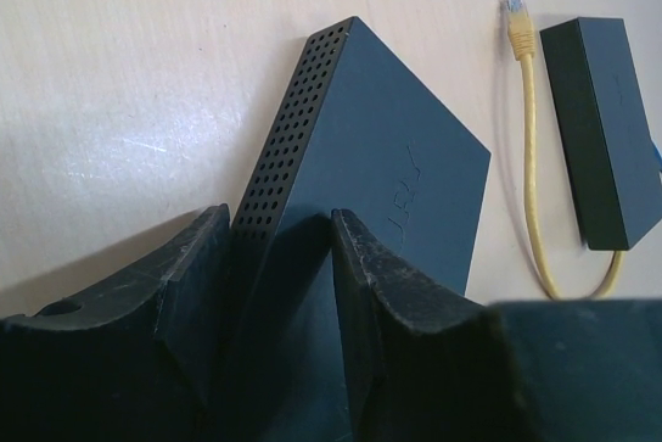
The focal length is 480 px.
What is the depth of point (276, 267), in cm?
13.4
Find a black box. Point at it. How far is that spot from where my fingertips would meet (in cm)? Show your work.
Where the fingertips would meet: pixel (279, 217), depth ≈ 14.9 cm
Black box: pixel (601, 116), depth ≈ 31.0 cm
Forward = object depth − fingertip depth = 31.0 − 14.9 = 16.1 cm
Right of the fingertips ≈ 20.5 cm
Down from the fingertips ≈ -4.8 cm
Total distance = √(forward² + right² + down²) = √(16.1² + 20.5² + (-4.8)²) = 26.5 cm
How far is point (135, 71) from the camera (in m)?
0.14
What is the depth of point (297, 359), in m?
0.14
